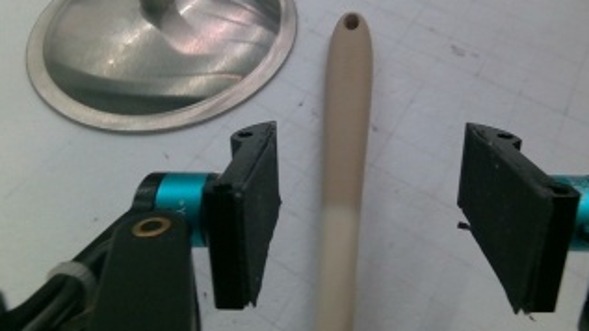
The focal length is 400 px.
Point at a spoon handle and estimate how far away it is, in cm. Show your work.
Location: (342, 192)
Endpoints: (321, 185), (362, 187)
Apparent size = √((362 − 321)² + (187 − 185)²) = 41 px
Physical size ≈ 1.8 cm
Distance from the camera = focal length × physical size ÷ apparent size = 400 × 1.8 ÷ 41 = 17.6 cm
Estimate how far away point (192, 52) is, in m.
0.215
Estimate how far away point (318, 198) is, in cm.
17.7
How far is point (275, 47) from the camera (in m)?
0.222
